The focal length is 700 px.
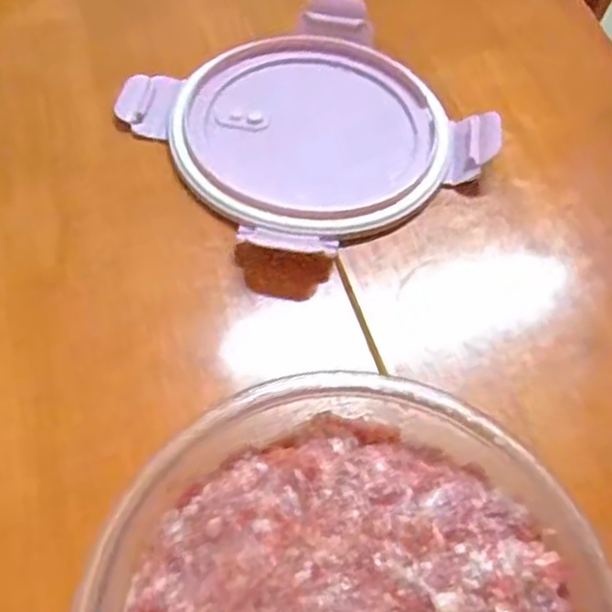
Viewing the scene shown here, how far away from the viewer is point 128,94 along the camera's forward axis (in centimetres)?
43.2

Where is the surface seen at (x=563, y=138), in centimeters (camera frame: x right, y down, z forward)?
(16.2, -10.6, 44.3)

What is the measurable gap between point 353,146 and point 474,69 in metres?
0.119

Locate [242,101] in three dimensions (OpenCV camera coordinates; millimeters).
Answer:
(-39, -127, 437)

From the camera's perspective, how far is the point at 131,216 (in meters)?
0.386

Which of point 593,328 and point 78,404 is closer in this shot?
point 78,404

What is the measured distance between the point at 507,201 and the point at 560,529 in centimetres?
22.5

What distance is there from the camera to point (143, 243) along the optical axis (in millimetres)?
378

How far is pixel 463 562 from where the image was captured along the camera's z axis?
23.7 cm

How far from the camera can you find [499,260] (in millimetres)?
388

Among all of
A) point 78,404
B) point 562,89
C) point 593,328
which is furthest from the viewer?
point 562,89

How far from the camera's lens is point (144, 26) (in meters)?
0.471

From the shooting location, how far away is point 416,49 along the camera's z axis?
0.491 metres

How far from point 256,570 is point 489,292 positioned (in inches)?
8.09

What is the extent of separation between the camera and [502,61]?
485 mm

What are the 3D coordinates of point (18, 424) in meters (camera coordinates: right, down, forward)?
(-0.127, 0.052, 0.311)

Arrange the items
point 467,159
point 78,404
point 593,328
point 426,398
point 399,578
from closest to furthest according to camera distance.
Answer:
point 399,578 < point 426,398 < point 78,404 < point 593,328 < point 467,159

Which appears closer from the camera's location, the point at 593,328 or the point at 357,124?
the point at 593,328

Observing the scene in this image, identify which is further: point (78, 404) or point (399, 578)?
point (78, 404)

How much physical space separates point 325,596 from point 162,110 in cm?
30.9

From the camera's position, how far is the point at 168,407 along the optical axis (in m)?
0.327

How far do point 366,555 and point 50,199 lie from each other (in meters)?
0.263

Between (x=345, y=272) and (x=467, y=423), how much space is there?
136 millimetres
